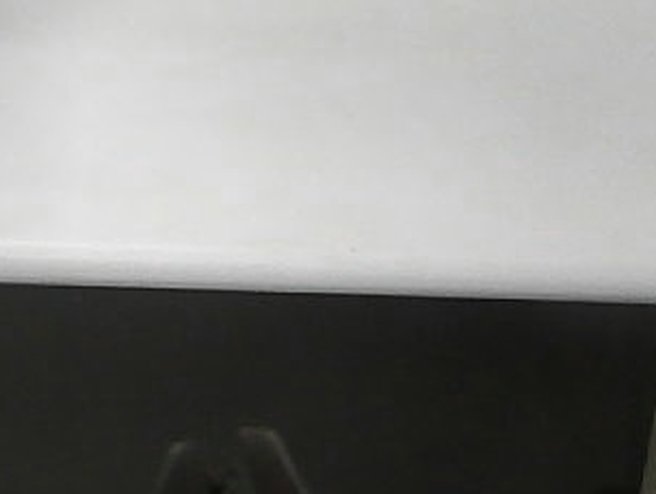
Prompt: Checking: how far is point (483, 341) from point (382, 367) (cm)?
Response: Somewhere around 11.7 cm.

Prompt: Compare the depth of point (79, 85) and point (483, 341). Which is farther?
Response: Point (483, 341), it's more distant.

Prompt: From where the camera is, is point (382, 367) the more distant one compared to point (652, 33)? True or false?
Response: True

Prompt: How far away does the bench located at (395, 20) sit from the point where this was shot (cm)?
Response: I'd estimate 41.6 cm.

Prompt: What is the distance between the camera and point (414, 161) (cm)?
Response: Roughly 39.4 cm.

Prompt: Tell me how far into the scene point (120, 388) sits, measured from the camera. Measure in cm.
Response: About 104.1 cm from the camera.

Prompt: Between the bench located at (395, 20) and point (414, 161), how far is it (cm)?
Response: I'd say 6.0 cm.

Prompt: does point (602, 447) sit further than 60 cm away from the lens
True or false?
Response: True

